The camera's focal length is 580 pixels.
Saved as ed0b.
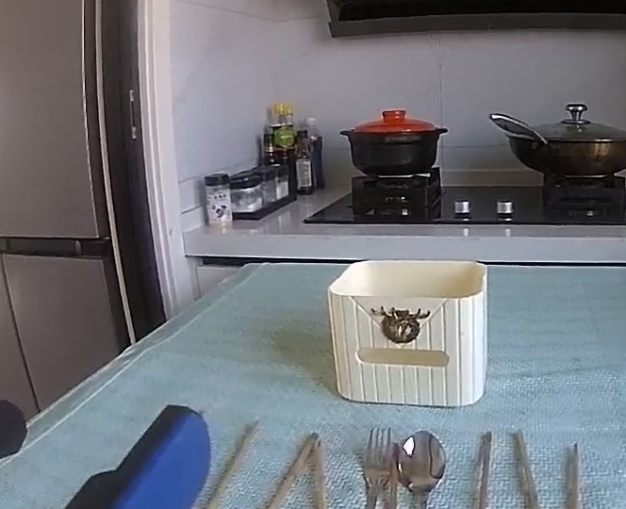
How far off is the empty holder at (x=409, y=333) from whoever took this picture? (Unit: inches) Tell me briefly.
That's 23 in.
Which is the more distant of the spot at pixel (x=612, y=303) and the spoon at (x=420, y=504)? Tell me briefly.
The spot at pixel (x=612, y=303) lies farther out.
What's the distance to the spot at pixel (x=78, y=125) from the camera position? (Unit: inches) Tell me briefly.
Looks like 48 in.
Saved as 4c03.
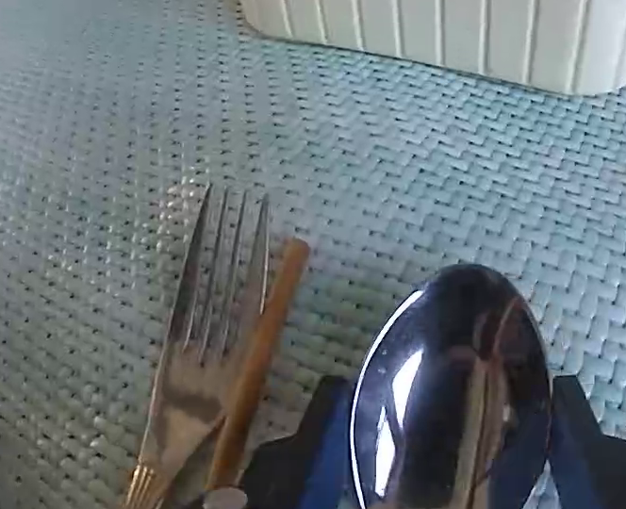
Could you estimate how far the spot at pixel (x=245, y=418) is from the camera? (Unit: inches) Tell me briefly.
5 in.
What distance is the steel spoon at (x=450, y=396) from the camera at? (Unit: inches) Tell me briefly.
Its depth is about 4 in.
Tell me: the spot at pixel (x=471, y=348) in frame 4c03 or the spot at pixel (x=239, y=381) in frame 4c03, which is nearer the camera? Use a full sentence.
The spot at pixel (x=471, y=348) in frame 4c03 is nearer the lens.
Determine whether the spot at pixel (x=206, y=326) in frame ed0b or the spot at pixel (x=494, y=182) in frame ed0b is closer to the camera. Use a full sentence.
Pretty sure it's the spot at pixel (x=206, y=326) in frame ed0b.
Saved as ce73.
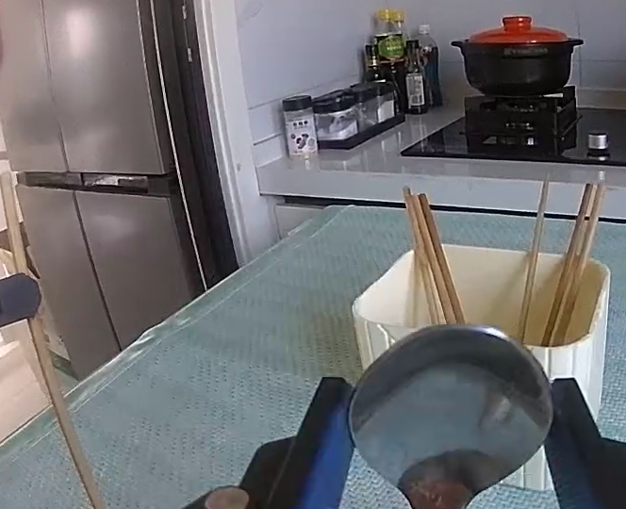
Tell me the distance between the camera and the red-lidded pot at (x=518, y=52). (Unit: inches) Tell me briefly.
Depth: 37 in.
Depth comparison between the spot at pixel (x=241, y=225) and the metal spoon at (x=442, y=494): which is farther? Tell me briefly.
The spot at pixel (x=241, y=225) lies farther out.
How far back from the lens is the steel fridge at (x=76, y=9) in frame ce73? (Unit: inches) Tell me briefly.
Maybe 45 in.
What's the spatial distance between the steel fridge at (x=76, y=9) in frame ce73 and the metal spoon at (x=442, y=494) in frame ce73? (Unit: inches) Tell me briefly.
The distance is about 51 in.
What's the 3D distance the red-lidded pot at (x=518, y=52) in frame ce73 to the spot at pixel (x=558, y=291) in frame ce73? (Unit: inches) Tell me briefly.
Around 27 in, point to point.
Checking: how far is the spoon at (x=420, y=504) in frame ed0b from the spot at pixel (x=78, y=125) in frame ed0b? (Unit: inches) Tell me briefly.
Roughly 43 in.
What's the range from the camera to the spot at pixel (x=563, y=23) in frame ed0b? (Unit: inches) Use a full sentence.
The spot at pixel (x=563, y=23) in frame ed0b sits about 51 in away.
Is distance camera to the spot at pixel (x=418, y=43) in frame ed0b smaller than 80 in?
Yes.
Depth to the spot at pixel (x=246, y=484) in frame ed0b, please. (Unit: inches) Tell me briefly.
That's 20 in.
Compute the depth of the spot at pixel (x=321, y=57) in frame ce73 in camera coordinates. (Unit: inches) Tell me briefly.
It's roughly 47 in from the lens.
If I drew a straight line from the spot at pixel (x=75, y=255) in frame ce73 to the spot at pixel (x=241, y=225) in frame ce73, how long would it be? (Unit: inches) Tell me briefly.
approx 28 in
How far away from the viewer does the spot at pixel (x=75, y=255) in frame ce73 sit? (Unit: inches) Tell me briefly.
I'd say 60 in.
